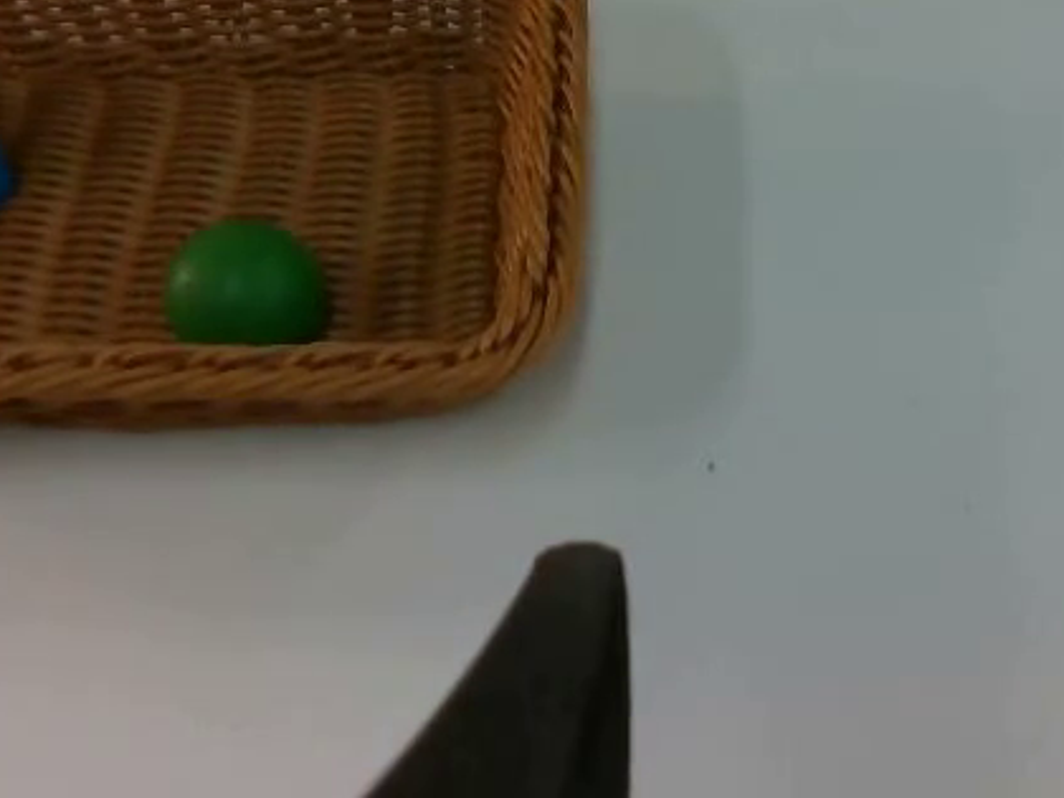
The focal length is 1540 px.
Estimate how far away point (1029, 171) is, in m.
0.515
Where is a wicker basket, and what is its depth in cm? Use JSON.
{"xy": [355, 74], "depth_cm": 53.2}
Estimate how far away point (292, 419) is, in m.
0.448
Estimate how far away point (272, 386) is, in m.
0.394
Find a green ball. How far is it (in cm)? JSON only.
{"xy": [244, 279], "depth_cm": 43.0}
